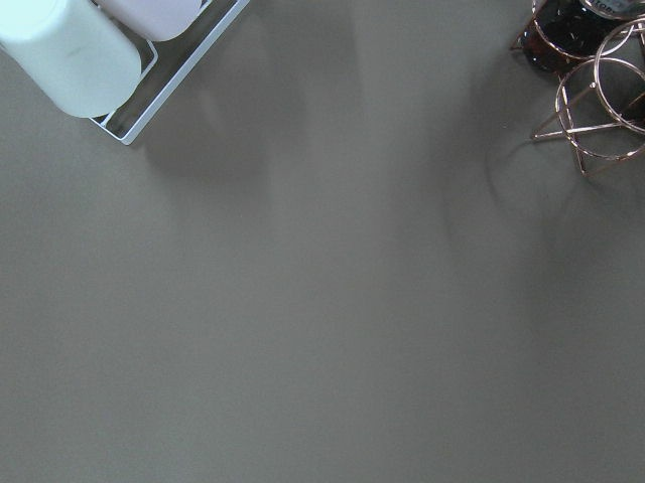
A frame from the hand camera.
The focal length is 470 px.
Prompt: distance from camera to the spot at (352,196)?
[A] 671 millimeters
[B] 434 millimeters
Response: B

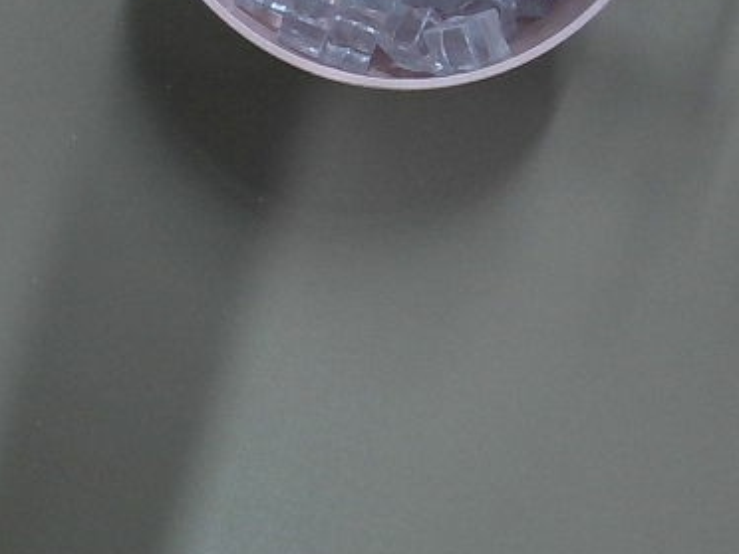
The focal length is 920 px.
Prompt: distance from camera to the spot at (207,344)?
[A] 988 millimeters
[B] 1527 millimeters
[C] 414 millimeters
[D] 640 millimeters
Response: C

